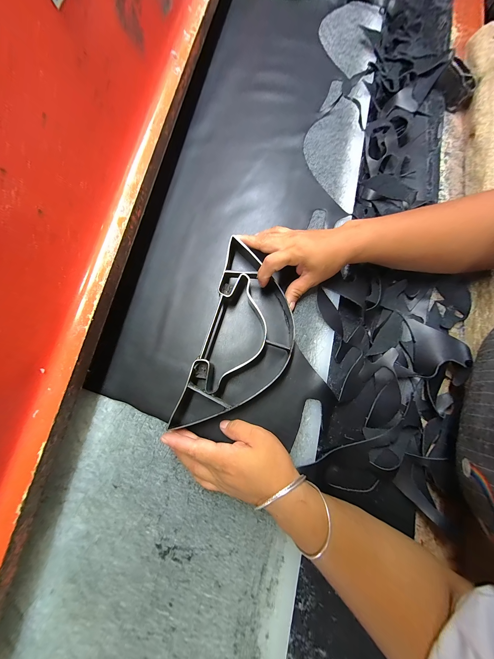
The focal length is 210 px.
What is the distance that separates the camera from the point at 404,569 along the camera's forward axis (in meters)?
0.207

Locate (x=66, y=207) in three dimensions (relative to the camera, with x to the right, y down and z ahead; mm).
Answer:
(-193, -130, 227)

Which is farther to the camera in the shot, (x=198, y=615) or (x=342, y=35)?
(x=342, y=35)

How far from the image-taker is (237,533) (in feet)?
0.856

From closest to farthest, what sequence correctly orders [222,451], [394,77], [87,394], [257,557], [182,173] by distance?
[222,451] → [257,557] → [87,394] → [182,173] → [394,77]

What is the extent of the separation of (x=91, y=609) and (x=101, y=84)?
60.5 cm

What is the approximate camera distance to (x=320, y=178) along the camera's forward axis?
0.366 metres

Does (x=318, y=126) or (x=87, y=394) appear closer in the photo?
(x=87, y=394)

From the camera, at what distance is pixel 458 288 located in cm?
32.3

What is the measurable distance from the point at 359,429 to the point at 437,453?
0.094m

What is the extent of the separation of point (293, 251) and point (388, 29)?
0.596 metres

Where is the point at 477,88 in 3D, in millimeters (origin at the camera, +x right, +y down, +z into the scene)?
(413, -431, 379)

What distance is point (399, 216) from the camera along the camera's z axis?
0.278 meters

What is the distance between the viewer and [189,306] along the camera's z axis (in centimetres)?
32.0

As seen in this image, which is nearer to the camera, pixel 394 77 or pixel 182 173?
pixel 182 173

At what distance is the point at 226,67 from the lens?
16.24 inches

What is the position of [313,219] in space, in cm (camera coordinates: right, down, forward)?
(11.0, -18.3, 35.1)

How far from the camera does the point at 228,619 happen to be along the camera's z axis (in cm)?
24.1

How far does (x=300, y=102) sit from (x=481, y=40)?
1.169 feet

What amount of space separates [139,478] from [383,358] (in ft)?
1.244

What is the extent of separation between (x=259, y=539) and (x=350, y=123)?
0.669 meters

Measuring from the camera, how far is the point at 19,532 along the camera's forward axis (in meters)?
0.219

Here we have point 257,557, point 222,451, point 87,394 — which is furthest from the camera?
point 87,394
